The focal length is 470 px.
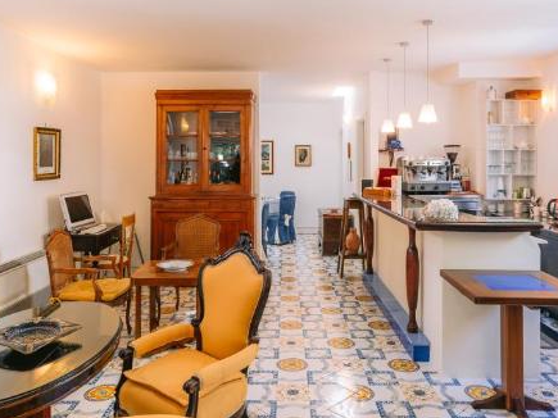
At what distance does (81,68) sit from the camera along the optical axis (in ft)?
17.4

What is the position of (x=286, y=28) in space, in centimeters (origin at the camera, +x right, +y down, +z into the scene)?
(6, -156, 395)

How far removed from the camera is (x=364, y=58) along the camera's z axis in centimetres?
523

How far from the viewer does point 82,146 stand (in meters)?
5.48

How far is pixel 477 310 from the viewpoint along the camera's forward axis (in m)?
3.25

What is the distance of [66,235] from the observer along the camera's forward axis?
409 cm

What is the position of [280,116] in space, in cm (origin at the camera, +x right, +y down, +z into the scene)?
(2, -197, 966)

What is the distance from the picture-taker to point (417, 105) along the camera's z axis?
6353 millimetres

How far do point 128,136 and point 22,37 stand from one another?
189 cm

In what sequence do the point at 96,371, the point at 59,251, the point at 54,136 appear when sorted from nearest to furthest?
1. the point at 96,371
2. the point at 59,251
3. the point at 54,136

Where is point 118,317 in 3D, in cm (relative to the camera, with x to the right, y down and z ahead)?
(-85, 56, 255)

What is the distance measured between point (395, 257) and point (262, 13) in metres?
2.45

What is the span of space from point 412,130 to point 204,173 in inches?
114

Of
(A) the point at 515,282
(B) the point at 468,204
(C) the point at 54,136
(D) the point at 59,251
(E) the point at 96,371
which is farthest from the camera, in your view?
(B) the point at 468,204

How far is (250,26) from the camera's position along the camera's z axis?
3.85 m

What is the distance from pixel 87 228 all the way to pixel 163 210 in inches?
33.8

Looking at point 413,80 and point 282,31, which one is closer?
point 282,31

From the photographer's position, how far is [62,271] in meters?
3.87

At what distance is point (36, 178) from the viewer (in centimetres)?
456

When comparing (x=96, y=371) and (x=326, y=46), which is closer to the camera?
(x=96, y=371)

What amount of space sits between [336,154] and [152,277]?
666 centimetres

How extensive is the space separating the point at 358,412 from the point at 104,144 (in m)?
4.56

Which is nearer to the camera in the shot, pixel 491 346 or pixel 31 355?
pixel 31 355
